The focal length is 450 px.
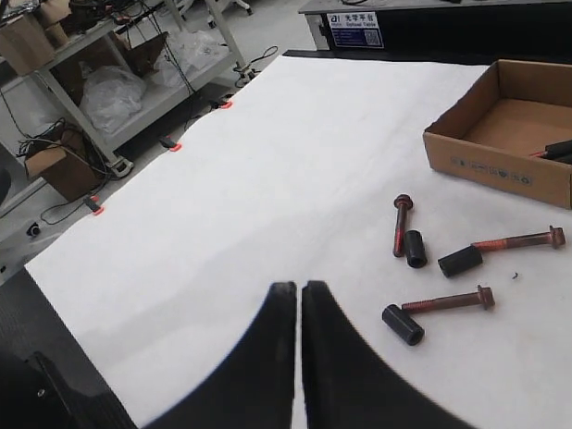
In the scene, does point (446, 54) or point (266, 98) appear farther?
point (266, 98)

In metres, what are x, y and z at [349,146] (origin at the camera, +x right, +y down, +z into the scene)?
(0.084, -0.090, 0.598)

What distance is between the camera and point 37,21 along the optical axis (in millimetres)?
1886

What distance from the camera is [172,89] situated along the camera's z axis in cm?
242.3

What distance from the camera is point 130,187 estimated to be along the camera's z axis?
750 mm

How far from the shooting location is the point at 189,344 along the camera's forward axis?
0.467 meters

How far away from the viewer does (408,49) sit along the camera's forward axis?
30.08 inches

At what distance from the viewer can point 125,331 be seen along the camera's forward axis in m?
0.517

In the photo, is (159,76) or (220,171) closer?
(220,171)

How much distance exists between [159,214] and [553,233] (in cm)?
49.2

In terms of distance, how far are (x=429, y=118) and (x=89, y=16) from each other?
2.015 meters

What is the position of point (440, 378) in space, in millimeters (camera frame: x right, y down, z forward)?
(115, 123, 346)

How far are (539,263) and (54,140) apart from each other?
229.4 centimetres

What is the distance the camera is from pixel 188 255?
56.8cm

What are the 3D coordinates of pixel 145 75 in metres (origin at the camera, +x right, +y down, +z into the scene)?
(-0.796, -0.791, 2.571)

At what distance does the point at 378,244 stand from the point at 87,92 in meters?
2.234

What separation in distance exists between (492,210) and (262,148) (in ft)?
1.153

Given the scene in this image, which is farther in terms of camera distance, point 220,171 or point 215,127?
point 215,127

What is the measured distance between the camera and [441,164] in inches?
19.08

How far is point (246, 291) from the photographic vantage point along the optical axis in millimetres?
486

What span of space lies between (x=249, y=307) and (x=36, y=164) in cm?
200.8

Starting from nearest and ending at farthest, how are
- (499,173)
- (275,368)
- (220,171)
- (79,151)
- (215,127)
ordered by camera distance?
(275,368) < (499,173) < (220,171) < (215,127) < (79,151)

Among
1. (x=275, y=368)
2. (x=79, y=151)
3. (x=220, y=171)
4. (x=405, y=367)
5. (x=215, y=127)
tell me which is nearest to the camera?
(x=275, y=368)
